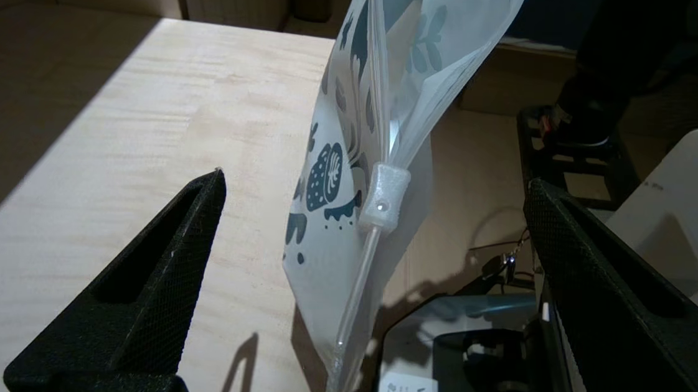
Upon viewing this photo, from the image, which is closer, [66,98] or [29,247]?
[29,247]

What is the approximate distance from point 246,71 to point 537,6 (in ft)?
3.797

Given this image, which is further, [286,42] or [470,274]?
[470,274]

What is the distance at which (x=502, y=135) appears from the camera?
1546 mm

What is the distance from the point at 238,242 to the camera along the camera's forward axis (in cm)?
23.5

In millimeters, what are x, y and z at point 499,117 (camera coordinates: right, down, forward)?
(600, -313, 1629)

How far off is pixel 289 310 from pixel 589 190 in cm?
49.7

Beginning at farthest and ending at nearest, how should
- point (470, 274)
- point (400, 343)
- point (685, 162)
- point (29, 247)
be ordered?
point (470, 274), point (400, 343), point (685, 162), point (29, 247)

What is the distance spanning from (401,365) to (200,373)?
0.584 m

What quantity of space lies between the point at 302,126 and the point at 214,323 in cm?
16.1

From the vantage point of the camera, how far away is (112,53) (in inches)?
13.71

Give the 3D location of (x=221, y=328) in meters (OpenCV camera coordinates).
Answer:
(-0.064, 0.067, 0.201)

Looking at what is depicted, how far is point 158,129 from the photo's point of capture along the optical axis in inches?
11.47

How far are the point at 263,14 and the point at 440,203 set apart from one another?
3.180 ft

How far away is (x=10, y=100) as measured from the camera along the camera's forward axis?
0.297m

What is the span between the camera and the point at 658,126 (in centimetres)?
155.8

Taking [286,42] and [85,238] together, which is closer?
[85,238]

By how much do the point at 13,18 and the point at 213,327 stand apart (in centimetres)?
37.7

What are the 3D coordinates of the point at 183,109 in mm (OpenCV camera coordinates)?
(-127, -66, 307)

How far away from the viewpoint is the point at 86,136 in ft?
0.918

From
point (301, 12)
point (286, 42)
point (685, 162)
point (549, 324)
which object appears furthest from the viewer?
point (301, 12)

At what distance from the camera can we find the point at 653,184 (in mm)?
316

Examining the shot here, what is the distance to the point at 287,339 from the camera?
202mm
